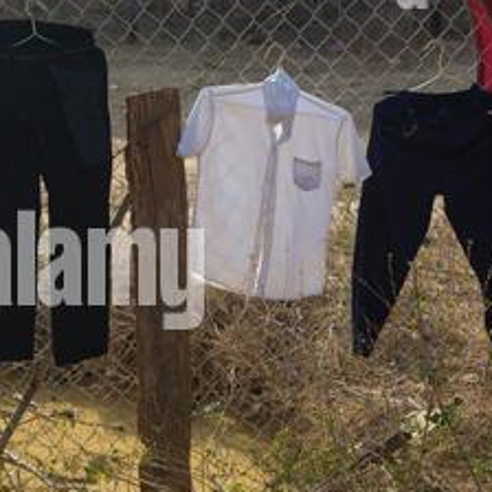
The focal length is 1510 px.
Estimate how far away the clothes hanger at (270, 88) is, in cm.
426.2
